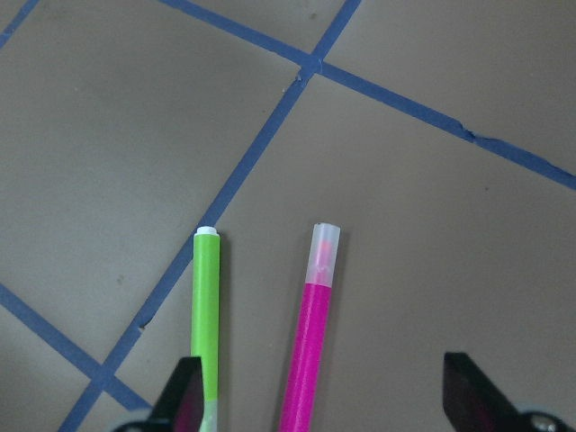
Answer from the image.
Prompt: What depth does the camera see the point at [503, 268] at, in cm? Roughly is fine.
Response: 23 centimeters

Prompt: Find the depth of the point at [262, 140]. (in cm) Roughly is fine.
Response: 28 centimeters

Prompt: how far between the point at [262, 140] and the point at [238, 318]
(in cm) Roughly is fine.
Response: 11 centimeters

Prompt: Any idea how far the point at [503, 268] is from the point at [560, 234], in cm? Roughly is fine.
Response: 4 centimeters

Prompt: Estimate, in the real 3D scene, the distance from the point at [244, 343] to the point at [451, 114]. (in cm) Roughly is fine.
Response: 19 centimeters

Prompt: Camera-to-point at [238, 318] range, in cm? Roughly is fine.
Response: 25 centimeters

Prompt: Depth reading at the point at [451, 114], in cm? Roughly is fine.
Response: 26 centimeters

